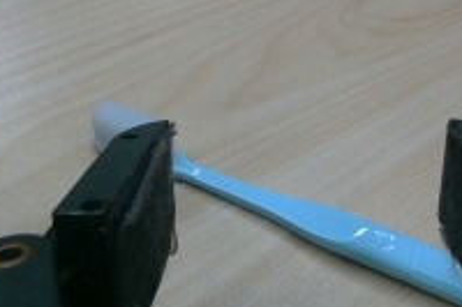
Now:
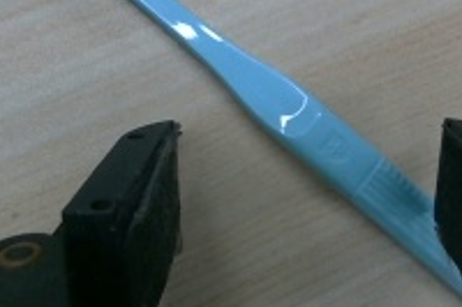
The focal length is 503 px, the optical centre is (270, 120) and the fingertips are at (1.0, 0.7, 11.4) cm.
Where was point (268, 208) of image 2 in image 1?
out of view
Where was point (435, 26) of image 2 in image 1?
[426, 152]
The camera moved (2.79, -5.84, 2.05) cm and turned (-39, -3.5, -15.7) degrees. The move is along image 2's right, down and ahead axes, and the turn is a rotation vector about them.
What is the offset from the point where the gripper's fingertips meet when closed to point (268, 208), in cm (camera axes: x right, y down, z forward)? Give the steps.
Same point in image 1: out of view, so can't triangulate
Estimated depth ≈ 11.5 cm
Right of the camera = (x − centre x) × depth / focal length = (268 − 270) × 11.5 / 503 = 0.0 cm
Down from the camera = (y − centre y) × depth / focal length = (208 − 120) × 11.5 / 503 = 2.0 cm
Offset = (right, down, depth) − fingertips = (0.0, 2.0, 11.5) − (1.0, 0.7, 11.4) = (-1.0, 1.3, 0.1) cm
If I closed now, would that point be between the fingertips? maybe
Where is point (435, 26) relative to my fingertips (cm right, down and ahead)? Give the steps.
Same point in image 1: (426, 152)
Lens distortion: small
With the camera's turn undone = (426, 152) rotated by (39, 3.5, 15.7) degrees = (531, -173)
Disparity in y = -173 − 26 = -199 px
Pixels from centre = -173 − 120 = -293 px
Depth = (focal length × move down − pixels from centre × move ahead) / disparity = (503 × (-5.84) − (-293) × 2.05) / (-199) = (-2937.52 − (-600.65)) / (-199) = -2336.87 / (-199) = 11.7 cm
Right of the camera = (x − centre x) × depth / focal length = (435 − 270) × 11.7 / 503 = 3.8 cm
Down from the camera = (y − centre y) × depth / focal length = (26 − 120) × 11.7 / 503 = -2.2 cm
Offset = (right, down, depth) − fingertips = (3.8, -2.2, 11.7) − (1.0, 0.7, 11.4) = (2.8, -2.9, 0.3) cm
If I closed now, would that point be between the fingertips? no
